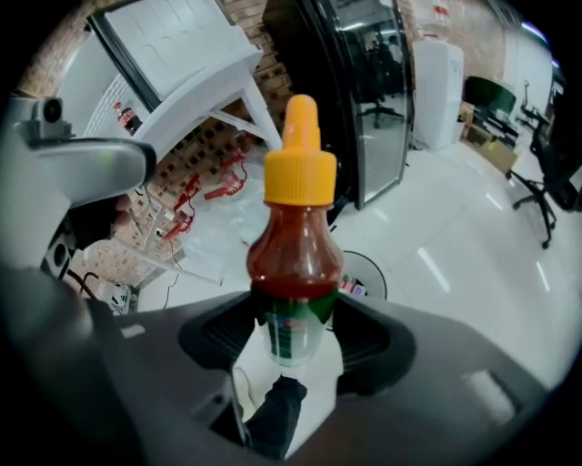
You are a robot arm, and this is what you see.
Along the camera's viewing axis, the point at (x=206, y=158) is 67.3 cm out.
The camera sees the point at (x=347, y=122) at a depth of 39.1 cm.
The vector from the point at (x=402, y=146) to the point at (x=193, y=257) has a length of 105.3 cm.
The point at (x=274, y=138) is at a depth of 31.4 cm.
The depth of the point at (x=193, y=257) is 46.0 cm.
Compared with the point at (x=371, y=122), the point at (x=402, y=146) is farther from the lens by 13.1 cm.
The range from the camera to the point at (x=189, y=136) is 55.4 cm.
